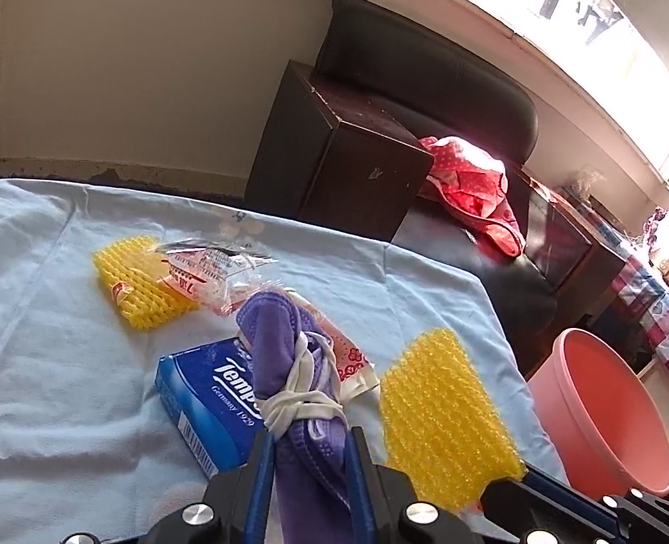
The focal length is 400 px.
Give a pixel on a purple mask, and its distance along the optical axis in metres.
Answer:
(295, 394), 0.125 metres

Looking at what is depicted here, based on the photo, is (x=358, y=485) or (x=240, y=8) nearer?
(x=358, y=485)

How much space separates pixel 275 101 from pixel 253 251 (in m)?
0.99

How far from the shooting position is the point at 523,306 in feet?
2.94

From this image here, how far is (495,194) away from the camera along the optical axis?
1060mm

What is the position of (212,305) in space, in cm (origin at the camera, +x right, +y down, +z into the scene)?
(-6.9, 1.8, 21.8)

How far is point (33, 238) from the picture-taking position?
247mm

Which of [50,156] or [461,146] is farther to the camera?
[50,156]

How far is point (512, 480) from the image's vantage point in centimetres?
11.6

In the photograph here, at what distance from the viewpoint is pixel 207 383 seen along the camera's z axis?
191mm

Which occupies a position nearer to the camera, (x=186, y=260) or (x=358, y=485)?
(x=358, y=485)

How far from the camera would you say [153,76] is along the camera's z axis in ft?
3.39

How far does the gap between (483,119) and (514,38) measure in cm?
37.8

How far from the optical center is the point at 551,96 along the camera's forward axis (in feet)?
4.41

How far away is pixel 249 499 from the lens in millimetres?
78

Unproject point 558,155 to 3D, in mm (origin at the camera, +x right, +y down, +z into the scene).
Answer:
(1045, -587, 1607)

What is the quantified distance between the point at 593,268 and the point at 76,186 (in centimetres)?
108.6

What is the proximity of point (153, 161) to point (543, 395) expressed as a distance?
4.343 feet
